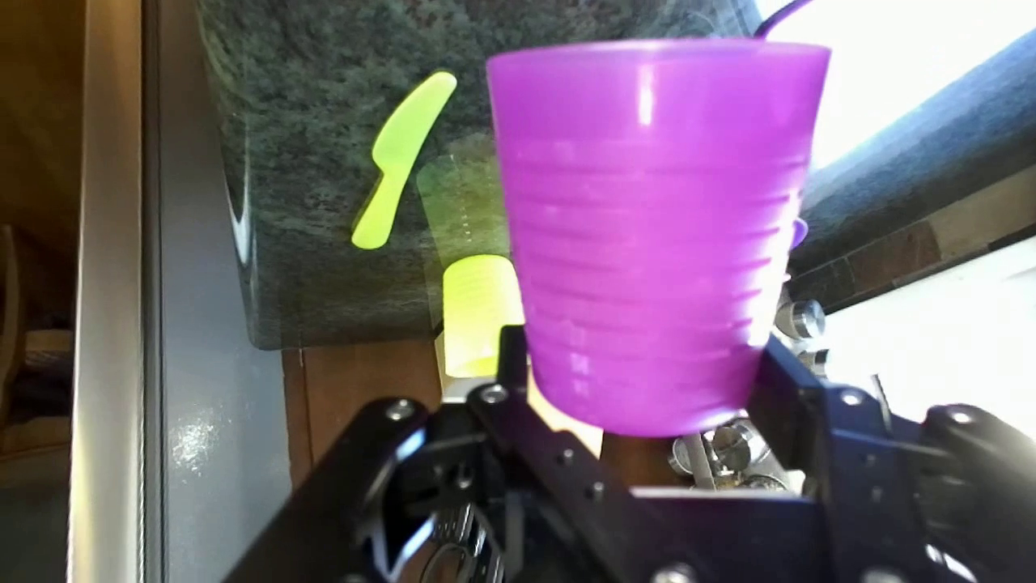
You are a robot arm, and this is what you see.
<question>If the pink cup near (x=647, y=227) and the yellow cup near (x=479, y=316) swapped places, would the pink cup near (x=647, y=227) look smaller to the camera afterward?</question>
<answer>yes</answer>
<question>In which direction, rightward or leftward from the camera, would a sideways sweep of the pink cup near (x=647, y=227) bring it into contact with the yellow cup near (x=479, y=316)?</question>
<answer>leftward</answer>
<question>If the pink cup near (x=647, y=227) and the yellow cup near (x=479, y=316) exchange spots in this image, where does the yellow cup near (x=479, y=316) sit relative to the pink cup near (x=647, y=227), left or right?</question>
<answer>right</answer>
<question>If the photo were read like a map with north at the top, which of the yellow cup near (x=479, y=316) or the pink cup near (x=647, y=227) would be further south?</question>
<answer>the yellow cup</answer>
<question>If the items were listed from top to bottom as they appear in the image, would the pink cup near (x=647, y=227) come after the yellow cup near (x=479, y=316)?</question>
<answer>no</answer>
